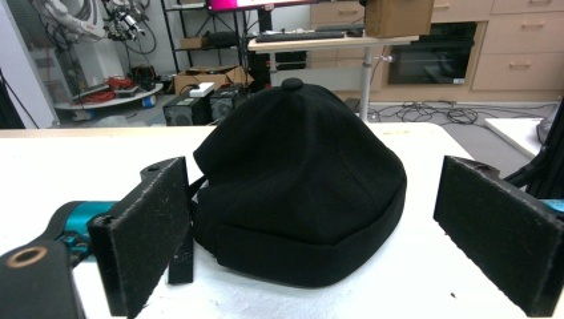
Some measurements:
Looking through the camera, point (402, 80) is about 242.3 cm away.
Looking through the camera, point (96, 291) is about 19.3 cm away.
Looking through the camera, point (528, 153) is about 150.2 cm away.
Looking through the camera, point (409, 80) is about 241.5 cm away.
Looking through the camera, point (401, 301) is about 17.4 cm away.
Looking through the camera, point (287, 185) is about 18.1 cm away.
